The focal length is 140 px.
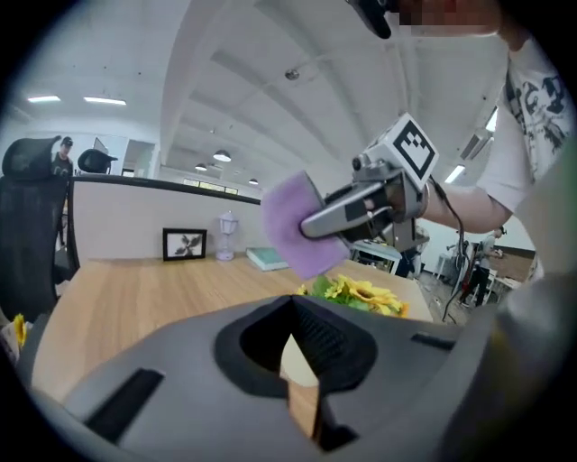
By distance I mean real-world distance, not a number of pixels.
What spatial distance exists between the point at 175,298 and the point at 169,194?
1.068ft

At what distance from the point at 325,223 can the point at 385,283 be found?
63.1 cm

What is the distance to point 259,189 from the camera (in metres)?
6.296

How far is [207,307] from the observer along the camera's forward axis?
247 millimetres

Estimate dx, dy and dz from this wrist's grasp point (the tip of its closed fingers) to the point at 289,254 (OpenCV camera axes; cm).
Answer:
(-0.7, -2.4, 5.1)

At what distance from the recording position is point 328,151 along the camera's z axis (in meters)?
4.583

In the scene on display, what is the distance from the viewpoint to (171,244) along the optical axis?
0.369 metres

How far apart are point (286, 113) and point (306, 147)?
1777 millimetres

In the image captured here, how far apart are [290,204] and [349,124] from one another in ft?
14.063

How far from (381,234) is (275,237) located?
0.132 m

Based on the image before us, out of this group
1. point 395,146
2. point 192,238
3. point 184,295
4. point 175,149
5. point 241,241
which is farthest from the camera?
point 175,149

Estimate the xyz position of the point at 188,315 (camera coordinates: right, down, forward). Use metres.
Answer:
(-0.200, 0.172, 0.207)

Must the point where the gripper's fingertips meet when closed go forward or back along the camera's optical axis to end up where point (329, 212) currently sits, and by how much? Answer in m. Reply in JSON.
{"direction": "forward", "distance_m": 0.027}

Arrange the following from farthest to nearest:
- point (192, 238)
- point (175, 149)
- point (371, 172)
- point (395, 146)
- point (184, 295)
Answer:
point (175, 149)
point (192, 238)
point (184, 295)
point (371, 172)
point (395, 146)

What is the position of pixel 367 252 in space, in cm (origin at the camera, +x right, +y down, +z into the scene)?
(103.4, 30.6, 164.4)

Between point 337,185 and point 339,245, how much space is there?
606.4 centimetres

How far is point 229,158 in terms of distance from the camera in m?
3.526

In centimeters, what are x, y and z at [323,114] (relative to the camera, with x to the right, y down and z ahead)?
(87.3, -297.1, 283.1)

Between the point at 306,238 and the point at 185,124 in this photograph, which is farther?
the point at 185,124

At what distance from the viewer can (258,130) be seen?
384.7cm

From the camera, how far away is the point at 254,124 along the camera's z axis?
11.593 ft

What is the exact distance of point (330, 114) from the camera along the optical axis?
277.1 cm

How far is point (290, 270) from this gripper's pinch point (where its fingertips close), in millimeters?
449

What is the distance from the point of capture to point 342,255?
156mm

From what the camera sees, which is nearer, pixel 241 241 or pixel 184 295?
pixel 184 295

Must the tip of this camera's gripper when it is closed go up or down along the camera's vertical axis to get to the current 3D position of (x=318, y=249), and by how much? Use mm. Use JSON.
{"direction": "up", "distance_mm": 29}

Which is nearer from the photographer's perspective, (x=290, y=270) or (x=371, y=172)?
(x=371, y=172)
